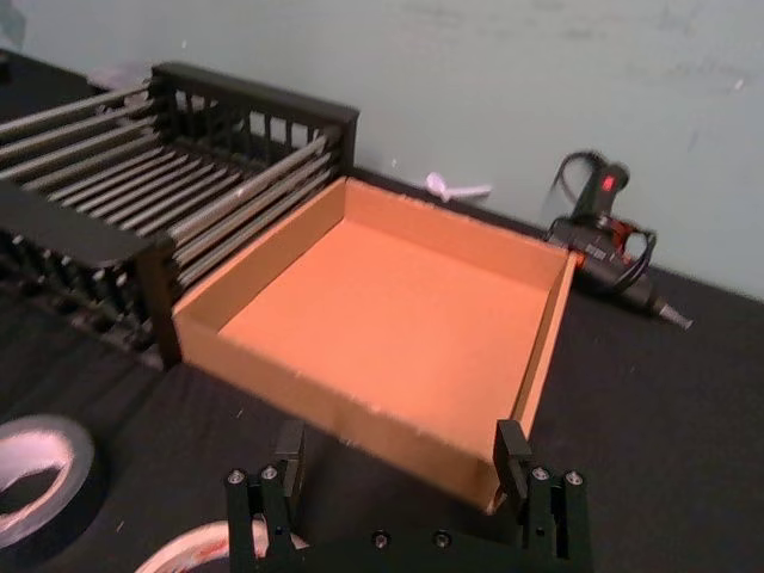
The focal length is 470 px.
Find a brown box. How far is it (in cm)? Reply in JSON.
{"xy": [394, 319], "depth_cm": 33.0}
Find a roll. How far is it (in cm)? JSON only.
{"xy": [38, 444], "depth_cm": 21.0}
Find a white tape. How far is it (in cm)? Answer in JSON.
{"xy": [203, 546], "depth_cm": 19.6}
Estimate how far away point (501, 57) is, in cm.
39.9
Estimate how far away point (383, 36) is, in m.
0.44
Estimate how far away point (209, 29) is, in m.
0.52
